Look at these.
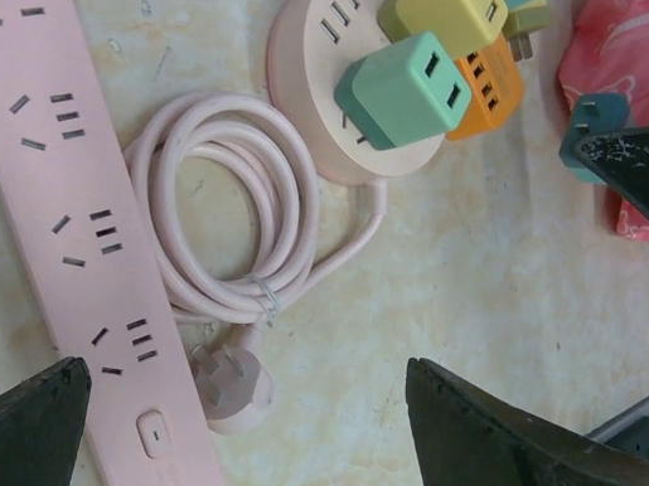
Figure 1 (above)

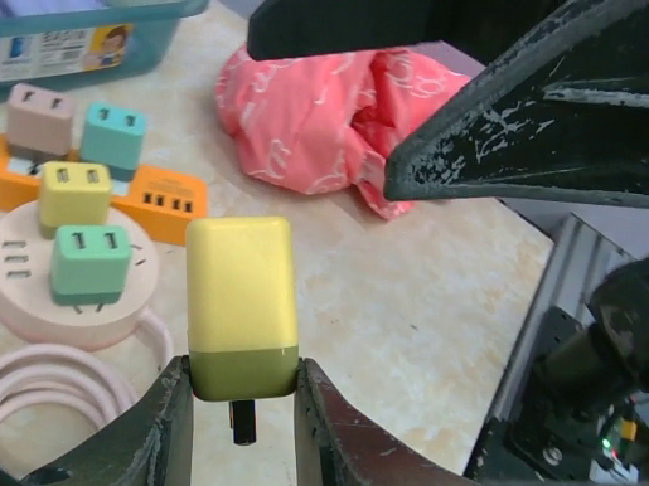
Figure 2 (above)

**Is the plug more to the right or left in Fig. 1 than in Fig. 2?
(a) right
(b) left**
a

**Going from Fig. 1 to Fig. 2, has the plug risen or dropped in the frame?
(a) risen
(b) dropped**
b

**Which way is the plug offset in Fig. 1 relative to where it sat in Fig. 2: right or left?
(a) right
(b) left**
a

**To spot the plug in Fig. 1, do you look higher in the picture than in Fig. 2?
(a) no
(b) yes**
b

